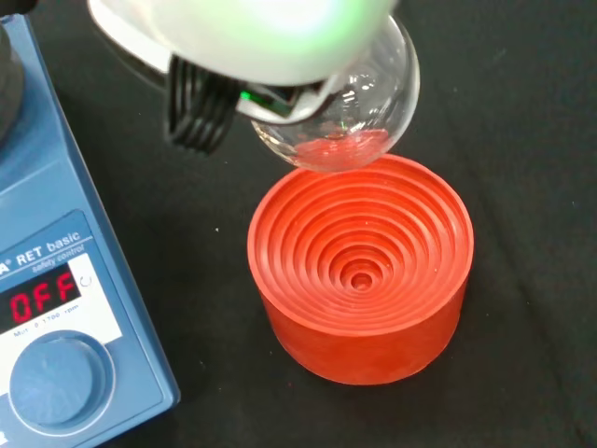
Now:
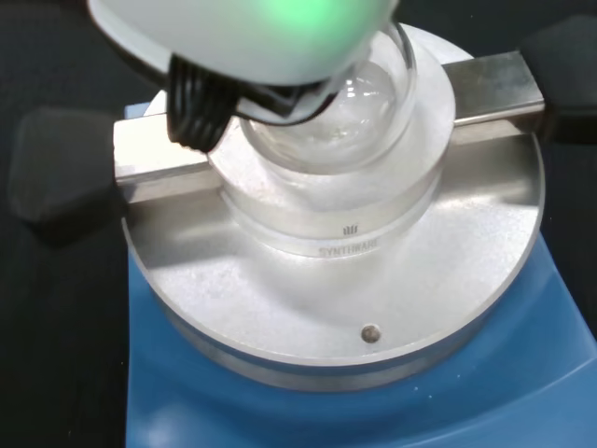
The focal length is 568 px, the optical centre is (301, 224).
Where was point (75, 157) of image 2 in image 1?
out of view
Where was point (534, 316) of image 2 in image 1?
[31, 138]
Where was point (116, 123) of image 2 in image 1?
out of view
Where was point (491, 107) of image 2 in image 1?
out of view
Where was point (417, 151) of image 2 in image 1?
out of view
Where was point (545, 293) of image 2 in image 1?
[42, 122]
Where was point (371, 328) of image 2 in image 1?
out of view
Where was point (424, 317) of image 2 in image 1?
out of view
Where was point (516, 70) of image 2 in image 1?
out of view
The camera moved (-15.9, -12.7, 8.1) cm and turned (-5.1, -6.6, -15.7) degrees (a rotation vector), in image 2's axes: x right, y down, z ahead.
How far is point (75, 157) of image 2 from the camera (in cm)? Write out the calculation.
Same point in image 1: out of view, so can't triangulate
Estimated depth ≈ 17.0 cm
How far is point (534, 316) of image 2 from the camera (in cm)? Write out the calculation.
Same point in image 1: (31, 138)
Lens distortion: small
With the camera's turn undone = (31, 138) rotated by (5.1, 6.6, 15.7) degrees = (140, 31)
Disparity in x = 140 - 534 = -394 px
Pixels from centre = 140 - 301 = -161 px
Depth = (focal length * move right - pixels from centre * move ahead) / disparity = (568 * (-15.9) - (-161) * 8.1) / (-394) = (-9031.2 - (-1304.1)) / (-394) = -7727.1 / (-394) = 19.6 cm
